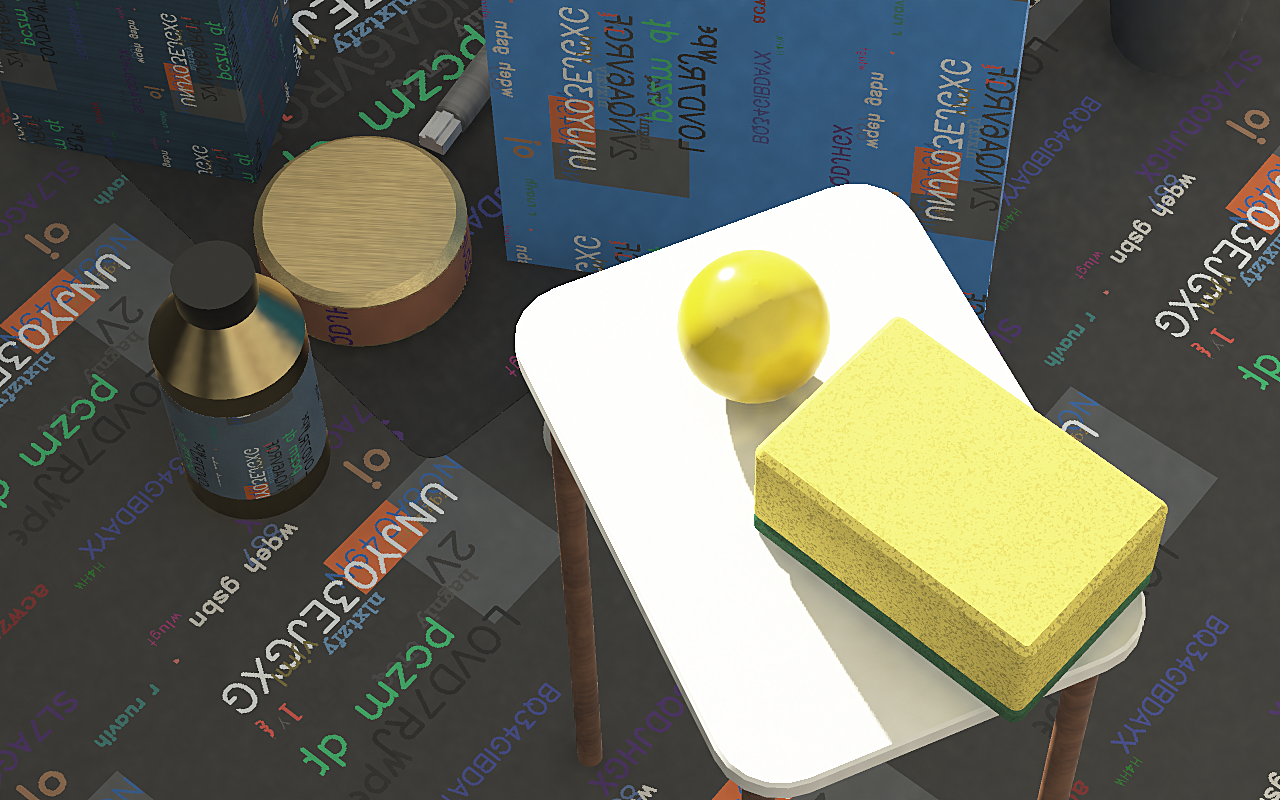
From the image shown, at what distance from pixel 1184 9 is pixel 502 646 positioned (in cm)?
38.2

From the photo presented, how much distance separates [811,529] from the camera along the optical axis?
0.77 m

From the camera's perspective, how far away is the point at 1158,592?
1089 mm

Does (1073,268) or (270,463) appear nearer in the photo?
(270,463)

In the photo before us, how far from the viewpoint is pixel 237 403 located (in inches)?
41.22

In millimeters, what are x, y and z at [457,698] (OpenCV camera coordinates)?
(-67, 110, 1071)

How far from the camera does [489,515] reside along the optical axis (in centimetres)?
111.4

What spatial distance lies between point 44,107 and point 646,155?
0.868ft

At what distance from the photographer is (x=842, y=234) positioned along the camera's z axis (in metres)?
0.85

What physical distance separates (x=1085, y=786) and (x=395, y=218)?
34.8 cm

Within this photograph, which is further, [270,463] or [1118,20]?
[1118,20]

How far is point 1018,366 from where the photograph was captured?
114.6 centimetres

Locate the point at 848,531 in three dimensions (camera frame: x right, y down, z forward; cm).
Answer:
(5.4, 3.4, 75.3)

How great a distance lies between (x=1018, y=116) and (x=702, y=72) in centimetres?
21.1

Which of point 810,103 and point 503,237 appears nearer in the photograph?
point 810,103

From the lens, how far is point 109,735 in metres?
1.06

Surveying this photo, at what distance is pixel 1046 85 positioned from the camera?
1224 mm
